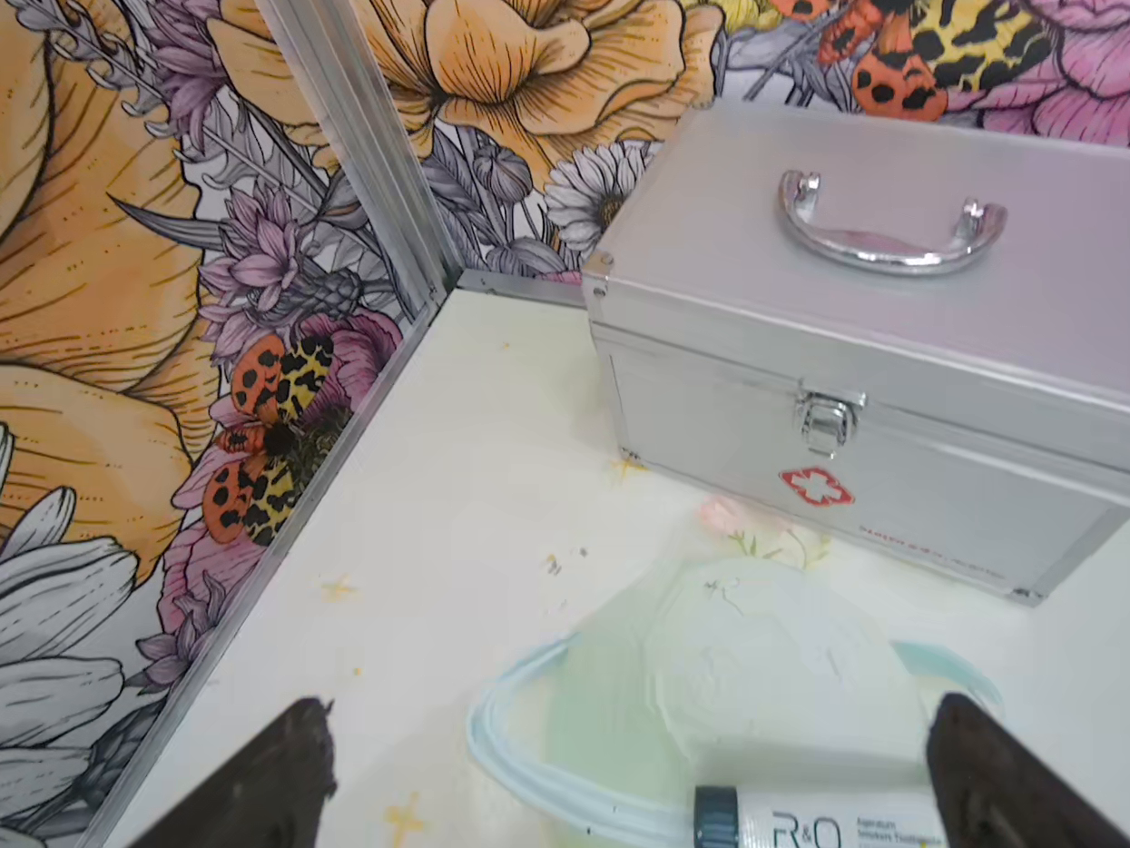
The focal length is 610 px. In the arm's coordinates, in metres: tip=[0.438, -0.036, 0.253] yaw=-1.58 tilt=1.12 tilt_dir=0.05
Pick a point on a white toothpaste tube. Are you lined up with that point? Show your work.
White toothpaste tube: pixel (858, 840)
Spot straight below the gripper: (710, 836)
Error right in the picture: about 0.065 m
Error up in the picture: about -0.001 m
Picture right, in the arm's axes = (cos(yaw), sin(yaw)) = (cos(-1.58), sin(-1.58)) = (-0.009, -1.000)
Picture up, in the arm's axes = (-sin(yaw), cos(yaw)) = (1.000, -0.009)
Move = error right * picture right + error up * picture up = 0.065 * (-0.009, -1.000) + (-0.001) * (1.000, -0.009) = (-0.002, -0.065) m
New position = tip + move = (0.438, -0.036) + (-0.002, -0.065) = (0.436, -0.101) m
Distance to move = sqrt((-0.002)^2 + (-0.065)^2) = 0.065 m
Lined up (within 0.02 m)? 0.065 >= 0.02, so no
